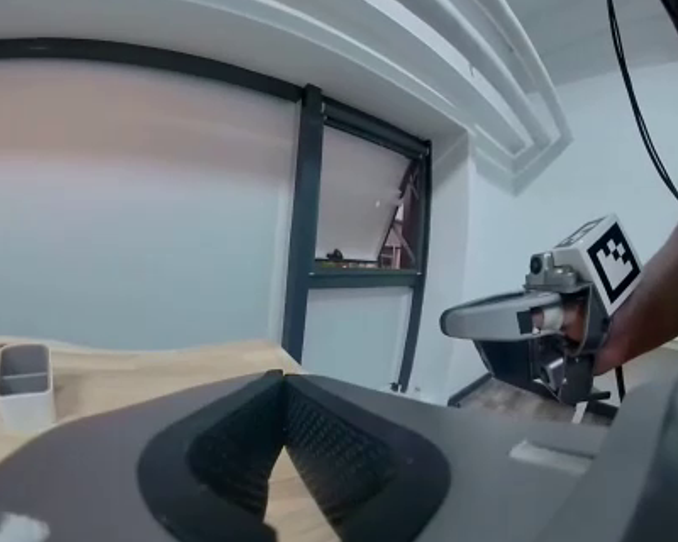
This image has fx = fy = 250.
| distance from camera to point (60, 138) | 53.1 cm |
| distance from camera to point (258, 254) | 113.1 cm |
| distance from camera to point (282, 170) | 114.4 cm |
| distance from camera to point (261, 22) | 65.0 cm |
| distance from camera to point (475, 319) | 21.3 cm |
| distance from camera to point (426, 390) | 178.2 cm |
